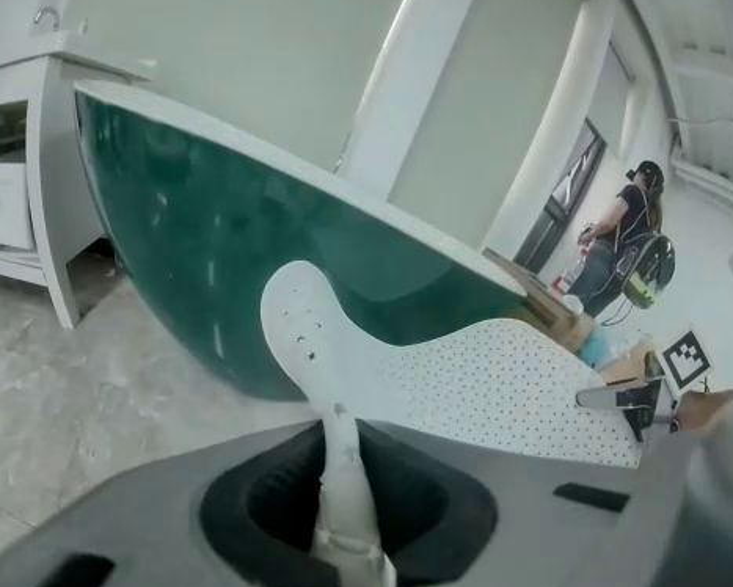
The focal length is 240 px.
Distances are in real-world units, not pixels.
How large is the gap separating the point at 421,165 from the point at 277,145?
696mm

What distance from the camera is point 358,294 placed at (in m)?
0.377

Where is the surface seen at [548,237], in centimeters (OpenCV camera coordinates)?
(162.6, -50.5, 184.5)

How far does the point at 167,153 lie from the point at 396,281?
1.153 ft

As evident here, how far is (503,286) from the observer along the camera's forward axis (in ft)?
1.722

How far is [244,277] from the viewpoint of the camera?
0.301 meters

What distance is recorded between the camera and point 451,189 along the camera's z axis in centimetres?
123.0

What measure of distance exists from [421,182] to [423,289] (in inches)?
37.79

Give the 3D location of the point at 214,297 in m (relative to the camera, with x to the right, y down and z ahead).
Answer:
(-0.227, 0.004, 0.312)

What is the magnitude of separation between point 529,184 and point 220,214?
63.28 inches

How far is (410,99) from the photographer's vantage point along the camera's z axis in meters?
0.807

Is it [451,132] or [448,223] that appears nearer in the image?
[451,132]

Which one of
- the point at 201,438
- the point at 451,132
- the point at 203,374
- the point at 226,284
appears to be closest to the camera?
the point at 226,284

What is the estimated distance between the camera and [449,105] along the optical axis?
0.981m

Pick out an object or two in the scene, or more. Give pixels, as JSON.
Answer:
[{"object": "mat", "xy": [465, 377]}]

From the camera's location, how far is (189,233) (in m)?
0.241

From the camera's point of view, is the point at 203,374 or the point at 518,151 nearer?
the point at 203,374

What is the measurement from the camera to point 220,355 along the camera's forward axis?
0.415 m
